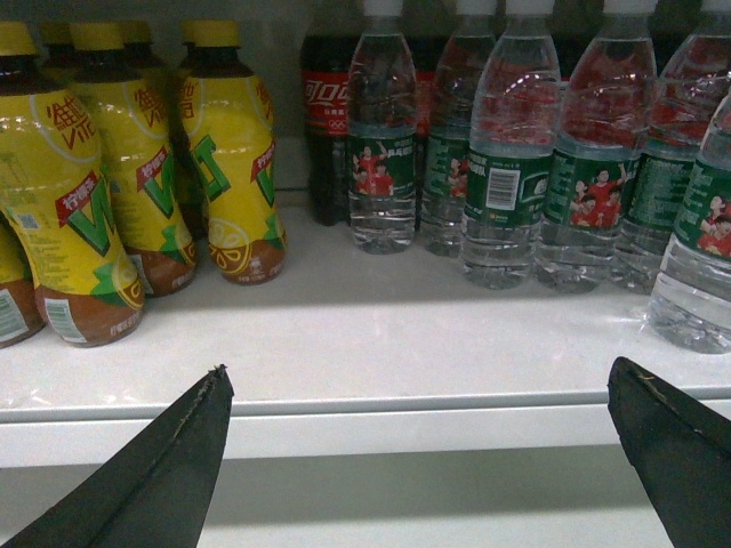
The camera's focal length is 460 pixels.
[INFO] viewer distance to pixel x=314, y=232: 49.6 cm.
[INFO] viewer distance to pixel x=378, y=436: 28.2 cm.
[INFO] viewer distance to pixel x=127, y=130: 31.0 cm.
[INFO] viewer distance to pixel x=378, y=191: 41.3 cm.
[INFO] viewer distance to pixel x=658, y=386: 8.7 cm.
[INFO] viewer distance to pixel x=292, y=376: 30.2 cm.
